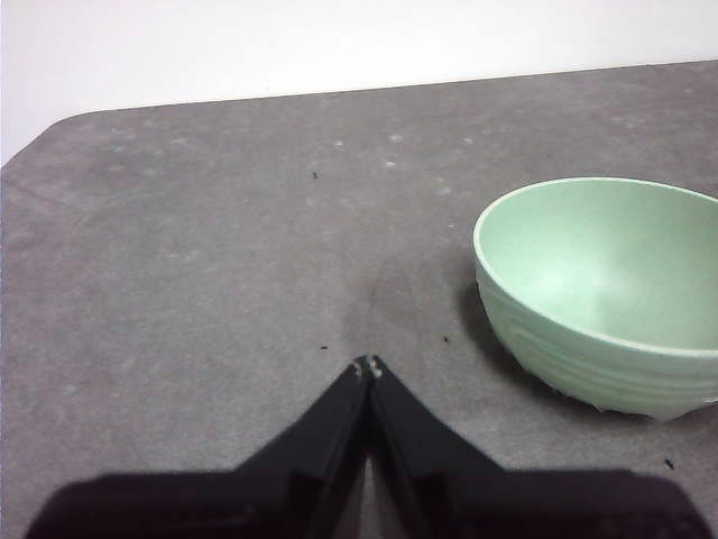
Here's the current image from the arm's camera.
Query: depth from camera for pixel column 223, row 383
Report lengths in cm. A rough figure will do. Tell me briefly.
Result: Along the camera's viewing axis, pixel column 223, row 383 is 28 centimetres out.
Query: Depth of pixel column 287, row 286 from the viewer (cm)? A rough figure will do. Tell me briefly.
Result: The distance from the camera to pixel column 287, row 286 is 36 centimetres.
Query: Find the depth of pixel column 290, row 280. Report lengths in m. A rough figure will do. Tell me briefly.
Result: Relative to the camera, pixel column 290, row 280 sits at a depth of 0.36 metres.
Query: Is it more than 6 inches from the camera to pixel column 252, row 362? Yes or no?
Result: Yes.
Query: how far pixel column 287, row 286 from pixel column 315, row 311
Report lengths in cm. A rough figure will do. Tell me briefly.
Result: The distance of pixel column 287, row 286 from pixel column 315, row 311 is about 4 centimetres.
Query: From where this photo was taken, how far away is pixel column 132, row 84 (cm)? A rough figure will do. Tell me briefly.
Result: Pixel column 132, row 84 is at a depth of 71 centimetres.
